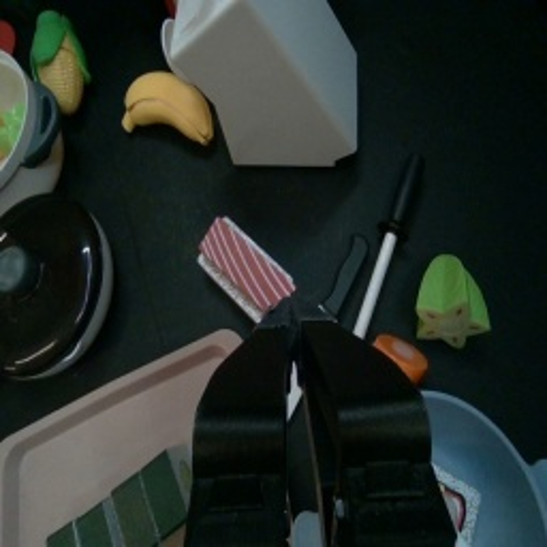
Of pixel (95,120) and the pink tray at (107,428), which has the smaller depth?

The pink tray at (107,428)

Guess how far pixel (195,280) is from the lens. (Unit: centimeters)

About 28.1 centimeters

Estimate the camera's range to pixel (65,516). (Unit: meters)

About 0.247 meters

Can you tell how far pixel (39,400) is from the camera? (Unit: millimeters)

About 273 millimeters

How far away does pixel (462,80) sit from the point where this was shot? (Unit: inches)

About 11.6 inches

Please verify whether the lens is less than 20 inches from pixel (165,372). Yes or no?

Yes

